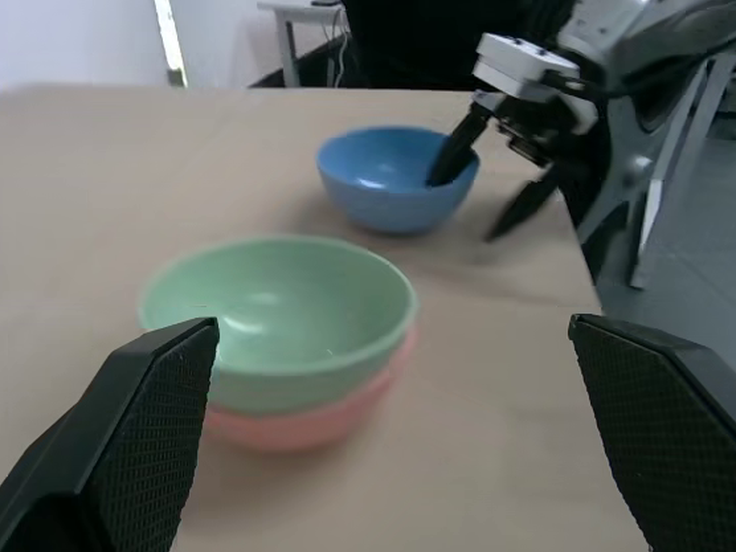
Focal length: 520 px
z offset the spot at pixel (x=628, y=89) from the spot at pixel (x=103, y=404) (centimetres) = 31.5
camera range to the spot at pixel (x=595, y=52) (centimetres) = 37.2
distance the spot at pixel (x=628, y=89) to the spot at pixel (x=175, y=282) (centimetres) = 33.5
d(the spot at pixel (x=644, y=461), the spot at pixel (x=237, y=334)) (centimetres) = 24.6
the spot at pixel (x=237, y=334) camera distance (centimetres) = 29.6
